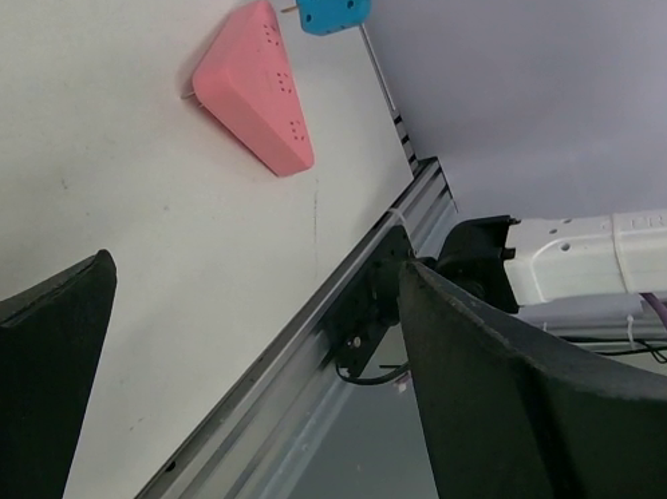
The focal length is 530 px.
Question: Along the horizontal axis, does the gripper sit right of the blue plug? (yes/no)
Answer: no

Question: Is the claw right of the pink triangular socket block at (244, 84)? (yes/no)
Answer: yes

